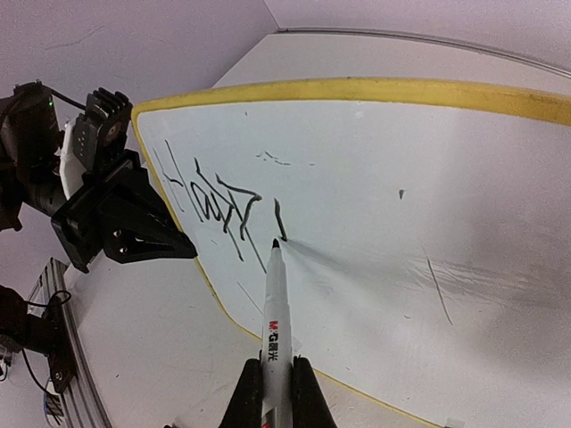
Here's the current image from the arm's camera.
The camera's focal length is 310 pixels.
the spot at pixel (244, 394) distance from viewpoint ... 2.8 inches.
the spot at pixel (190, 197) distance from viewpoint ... 7.0 inches.
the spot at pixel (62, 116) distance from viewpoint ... 17.8 inches.
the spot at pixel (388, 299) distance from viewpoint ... 4.7 inches.
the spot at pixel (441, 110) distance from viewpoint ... 2.6 inches.
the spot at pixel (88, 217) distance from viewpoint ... 7.7 inches.
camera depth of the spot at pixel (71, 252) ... 8.0 inches.
